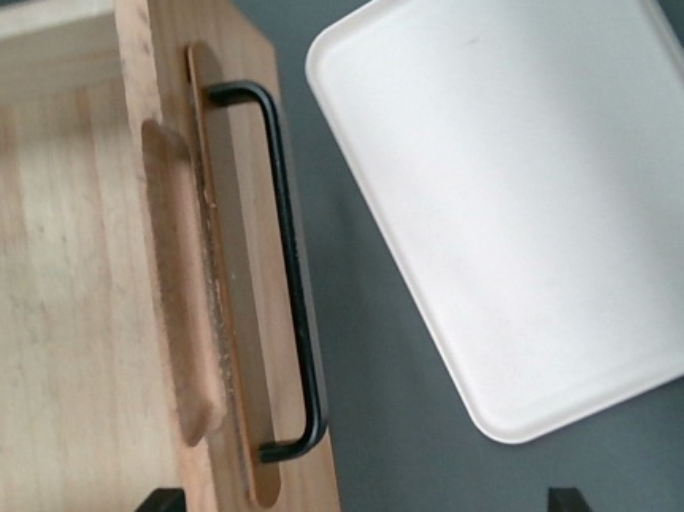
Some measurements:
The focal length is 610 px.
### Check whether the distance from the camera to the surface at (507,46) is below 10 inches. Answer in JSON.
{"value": false}

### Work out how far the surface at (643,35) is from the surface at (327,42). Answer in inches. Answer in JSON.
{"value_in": 10.1}

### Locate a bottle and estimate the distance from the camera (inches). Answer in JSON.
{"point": null, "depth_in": null}

